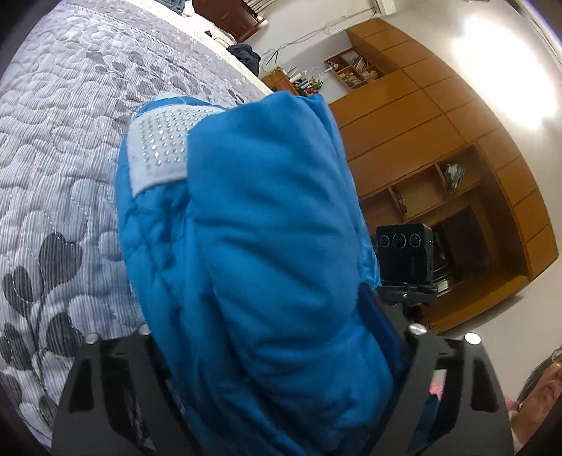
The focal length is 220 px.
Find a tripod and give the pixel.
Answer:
(410,293)

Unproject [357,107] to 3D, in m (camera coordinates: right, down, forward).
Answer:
(0.781, -1.289, 1.868)

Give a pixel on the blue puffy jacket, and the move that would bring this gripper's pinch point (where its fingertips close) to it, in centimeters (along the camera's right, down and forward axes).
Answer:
(266, 245), offset (-0.4, -3.1, -6.8)

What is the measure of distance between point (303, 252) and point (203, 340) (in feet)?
0.152

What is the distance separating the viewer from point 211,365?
0.215 feet

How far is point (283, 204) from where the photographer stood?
6.3 centimetres

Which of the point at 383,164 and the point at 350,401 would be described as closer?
the point at 350,401

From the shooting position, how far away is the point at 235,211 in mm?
64

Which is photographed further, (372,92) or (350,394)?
(372,92)

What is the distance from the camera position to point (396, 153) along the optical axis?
5.441 ft

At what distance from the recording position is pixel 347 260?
2.80 inches

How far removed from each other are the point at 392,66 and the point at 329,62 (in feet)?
4.043

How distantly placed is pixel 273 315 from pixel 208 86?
34.4 centimetres

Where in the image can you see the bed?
(63, 122)

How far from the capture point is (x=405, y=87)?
1.585 meters

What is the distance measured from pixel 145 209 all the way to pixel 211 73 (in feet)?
1.202

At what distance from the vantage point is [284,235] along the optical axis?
6.3cm

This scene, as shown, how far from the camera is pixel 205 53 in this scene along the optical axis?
0.309 metres

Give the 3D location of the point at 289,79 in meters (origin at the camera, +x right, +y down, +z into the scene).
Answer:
(0.109, -2.121, 2.465)

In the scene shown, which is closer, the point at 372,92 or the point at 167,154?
the point at 167,154
